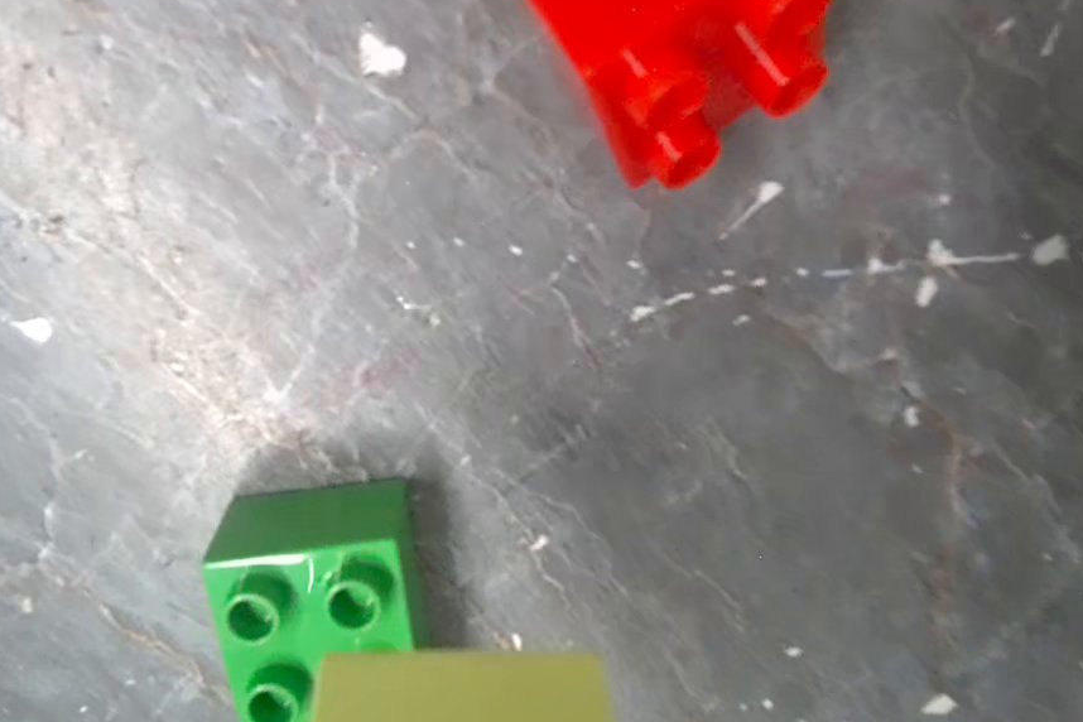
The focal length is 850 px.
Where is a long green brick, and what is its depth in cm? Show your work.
Position in the image: (308, 562)
Edges: (220, 643), (420, 620)
Apparent size = sqrt((420 - 220)^2 + (643 - 620)^2) = 201 px
Physical size ≈ 3.1 cm
Distance from the camera = focal length * physical size / apparent size = 850 * 3.1 / 201 = 13.1 cm
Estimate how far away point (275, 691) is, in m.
0.14
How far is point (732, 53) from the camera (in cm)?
10.4
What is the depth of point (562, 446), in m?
0.15
